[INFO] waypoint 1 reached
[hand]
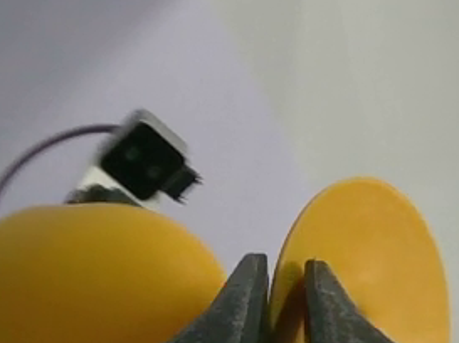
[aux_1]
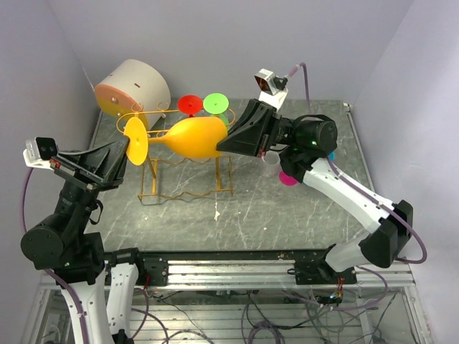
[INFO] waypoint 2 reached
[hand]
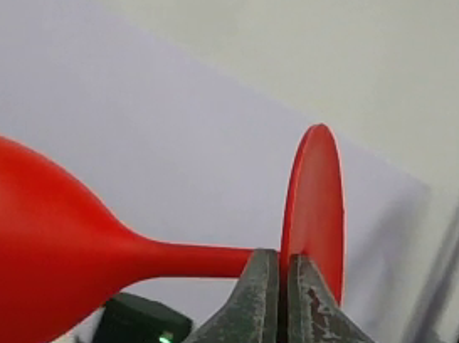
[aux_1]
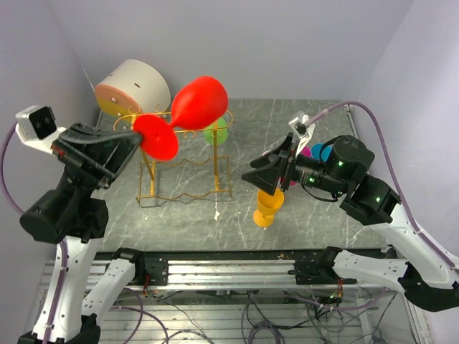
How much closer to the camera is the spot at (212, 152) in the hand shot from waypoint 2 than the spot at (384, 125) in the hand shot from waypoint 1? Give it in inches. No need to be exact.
7 in
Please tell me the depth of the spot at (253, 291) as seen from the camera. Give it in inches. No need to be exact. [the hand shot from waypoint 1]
5 in
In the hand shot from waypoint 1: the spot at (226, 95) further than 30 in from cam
yep
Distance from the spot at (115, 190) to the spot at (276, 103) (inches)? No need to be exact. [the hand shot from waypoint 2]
11 in
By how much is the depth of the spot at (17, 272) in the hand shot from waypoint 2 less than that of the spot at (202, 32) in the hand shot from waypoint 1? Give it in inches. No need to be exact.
34 in
